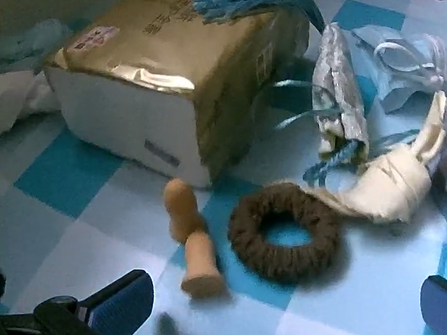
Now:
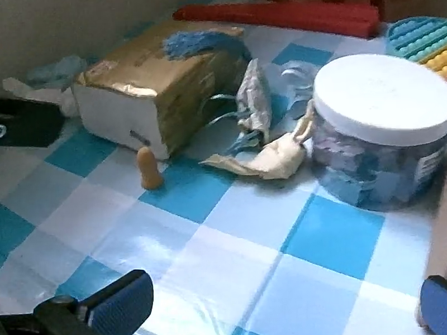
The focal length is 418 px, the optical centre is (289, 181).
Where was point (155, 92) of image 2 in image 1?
[190, 81]
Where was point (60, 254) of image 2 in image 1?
out of view
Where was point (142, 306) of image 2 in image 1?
on the gripper
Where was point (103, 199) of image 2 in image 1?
[110, 261]
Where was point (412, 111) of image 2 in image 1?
out of view
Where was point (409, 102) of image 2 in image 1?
out of view
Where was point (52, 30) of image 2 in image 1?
out of view
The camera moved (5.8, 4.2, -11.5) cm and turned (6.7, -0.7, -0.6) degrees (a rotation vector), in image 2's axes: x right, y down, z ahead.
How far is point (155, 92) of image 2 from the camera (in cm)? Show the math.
In image 1: (190, 81)
Lens distortion: too large to triangulate
Depth ~ 28.0 cm
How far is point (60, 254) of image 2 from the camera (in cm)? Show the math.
In image 1: out of view, so can't triangulate
Depth ~ 24.5 cm
